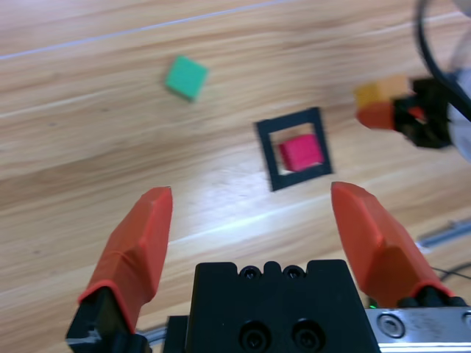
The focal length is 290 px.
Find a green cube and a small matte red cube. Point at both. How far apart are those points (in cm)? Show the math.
Green cube: pixel (187, 76), depth ≈ 35.0 cm
Small matte red cube: pixel (302, 152), depth ≈ 38.1 cm
Difference across the image ≈ 17.1 cm
Depth difference = 38.1 − 35.0 = 3.1 cm
Distance = √(difference across the image² + depth difference²) = √(17.1² + 3.1²) = 17.4 cm
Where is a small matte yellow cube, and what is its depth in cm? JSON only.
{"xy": [391, 87], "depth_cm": 31.1}
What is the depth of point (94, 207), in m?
0.38
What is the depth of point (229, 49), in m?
0.39
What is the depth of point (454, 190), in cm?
47.2
